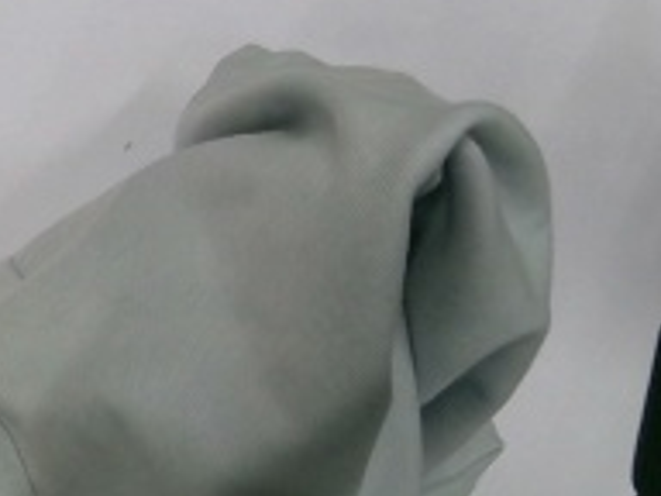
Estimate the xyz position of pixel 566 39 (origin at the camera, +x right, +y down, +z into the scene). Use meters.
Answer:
(0.096, -0.087, 0.345)

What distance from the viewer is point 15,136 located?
0.874 ft

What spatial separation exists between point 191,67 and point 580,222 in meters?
0.164

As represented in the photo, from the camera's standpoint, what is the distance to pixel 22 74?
0.276m

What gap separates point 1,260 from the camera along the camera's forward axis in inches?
9.78

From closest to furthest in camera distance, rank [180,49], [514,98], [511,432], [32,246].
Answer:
1. [32,246]
2. [511,432]
3. [180,49]
4. [514,98]

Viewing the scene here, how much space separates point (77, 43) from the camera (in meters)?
0.286

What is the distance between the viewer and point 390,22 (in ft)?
1.070

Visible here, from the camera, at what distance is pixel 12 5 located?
0.285m

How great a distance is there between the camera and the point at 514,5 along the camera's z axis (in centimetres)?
34.5

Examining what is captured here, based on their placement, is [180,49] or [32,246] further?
[180,49]

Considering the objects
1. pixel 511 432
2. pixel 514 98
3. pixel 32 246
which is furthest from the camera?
pixel 514 98

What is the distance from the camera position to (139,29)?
296mm

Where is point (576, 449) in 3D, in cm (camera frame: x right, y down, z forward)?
(8.6, 7.2, 28.1)

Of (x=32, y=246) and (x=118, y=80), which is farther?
(x=118, y=80)

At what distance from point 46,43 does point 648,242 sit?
248 millimetres

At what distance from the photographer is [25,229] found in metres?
0.255

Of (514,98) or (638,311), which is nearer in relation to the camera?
(638,311)

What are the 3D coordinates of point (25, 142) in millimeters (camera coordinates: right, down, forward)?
(-113, -40, 266)

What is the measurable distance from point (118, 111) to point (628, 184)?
204 mm

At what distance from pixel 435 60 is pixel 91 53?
0.459ft

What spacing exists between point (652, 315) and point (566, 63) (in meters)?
0.110
